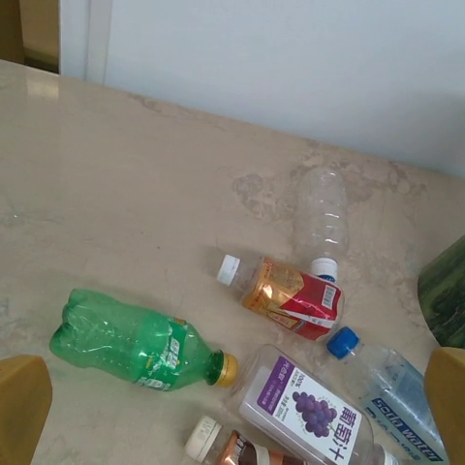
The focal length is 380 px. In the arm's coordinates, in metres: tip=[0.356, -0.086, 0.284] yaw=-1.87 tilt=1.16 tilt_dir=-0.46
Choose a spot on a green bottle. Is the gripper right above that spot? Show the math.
Green bottle: at (147, 348)
Where the gripper would land: below the image
Error right in the image ≈ 0.004 m
Error up in the image ≈ 0.082 m
Image right, in the arm's axes = (cos(yaw), sin(yaw)) = (cos(-1.87), sin(-1.87)) = (-0.295, -0.956)
Image up, in the arm's axes = (-sin(yaw), cos(yaw)) = (0.956, -0.295)
Move = error right × image right + error up × image up = 0.004 × (-0.295, -0.956) + 0.082 × (0.956, -0.295) = (0.077, -0.028) m
Target = tip + move = (0.356, -0.086) + (0.077, -0.028) = (0.433, -0.114) m
Length of the move = √(0.077² + (-0.028)²) = 0.082 m
Lined up (within 0.02 m)? 0.082 ≥ 0.02, so no
